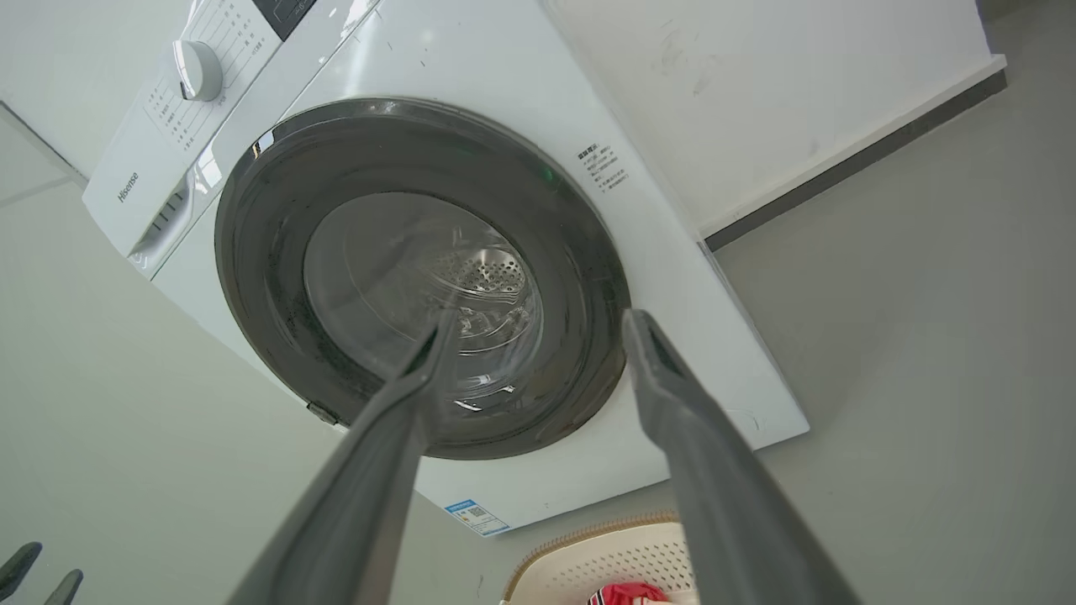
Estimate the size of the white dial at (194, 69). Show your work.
Actual size ≈ 5.4 cm
Opposite edges: (194, 41), (194, 100)
Apparent size = 100 - 41 = 59 px
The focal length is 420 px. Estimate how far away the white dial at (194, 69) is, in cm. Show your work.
Depth = focal length × actual size / apparent size = 420 × 5.4 / 59 = 38.4 cm
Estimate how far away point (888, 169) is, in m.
0.862
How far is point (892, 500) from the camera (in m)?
0.470
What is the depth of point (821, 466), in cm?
54.7
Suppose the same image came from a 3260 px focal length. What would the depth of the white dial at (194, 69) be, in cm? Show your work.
Depth = focal length × actual size / apparent size = 3260 × 5.4 / 59 = 298.4 cm
